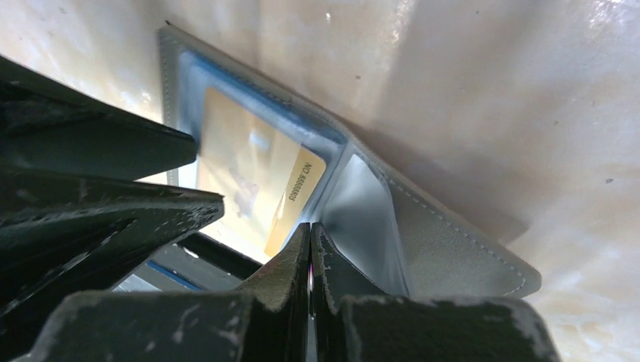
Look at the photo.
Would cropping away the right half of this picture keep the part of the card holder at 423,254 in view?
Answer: No
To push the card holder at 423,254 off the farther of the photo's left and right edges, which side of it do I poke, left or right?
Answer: Right
